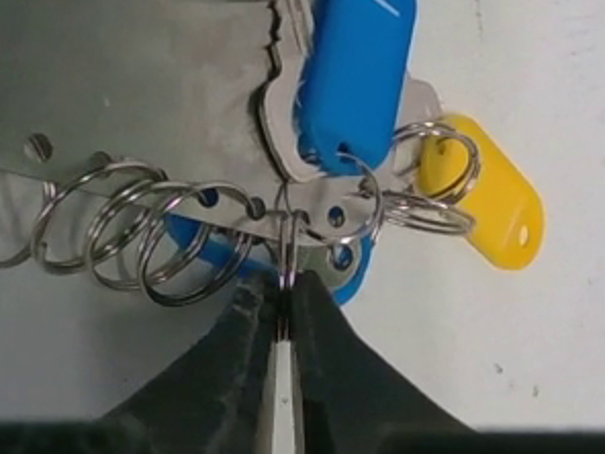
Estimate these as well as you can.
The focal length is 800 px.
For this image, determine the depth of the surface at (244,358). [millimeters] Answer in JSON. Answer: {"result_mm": 100}
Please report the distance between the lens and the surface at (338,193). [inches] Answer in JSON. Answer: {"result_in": 6.0}
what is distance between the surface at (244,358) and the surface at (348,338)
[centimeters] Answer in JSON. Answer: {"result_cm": 1.6}
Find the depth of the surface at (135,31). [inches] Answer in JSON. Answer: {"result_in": 5.1}
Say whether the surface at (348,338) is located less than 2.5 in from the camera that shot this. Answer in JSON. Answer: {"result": false}
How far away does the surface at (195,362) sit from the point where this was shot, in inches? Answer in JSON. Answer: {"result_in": 3.9}
